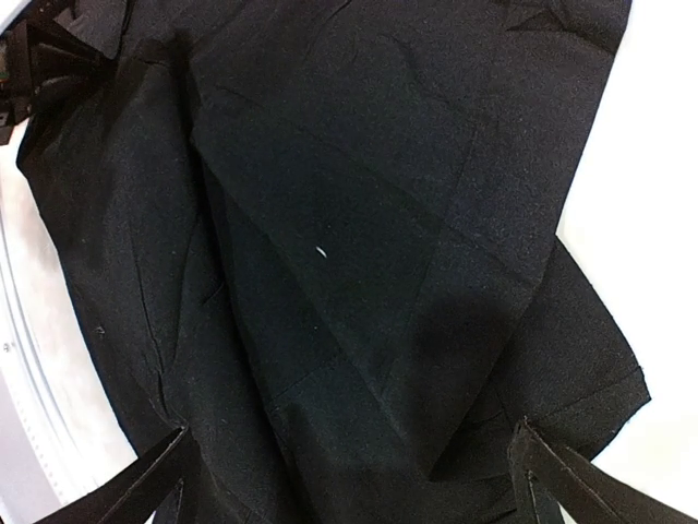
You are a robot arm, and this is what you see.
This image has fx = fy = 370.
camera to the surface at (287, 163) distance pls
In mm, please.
163 mm.
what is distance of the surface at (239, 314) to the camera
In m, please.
Roughly 0.175 m from the viewpoint.
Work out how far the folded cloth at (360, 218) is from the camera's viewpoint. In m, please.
0.151 m or so.
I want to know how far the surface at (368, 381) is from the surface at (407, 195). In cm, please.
approx 7.8 cm
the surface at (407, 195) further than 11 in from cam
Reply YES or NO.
NO
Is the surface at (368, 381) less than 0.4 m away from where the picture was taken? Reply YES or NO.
YES
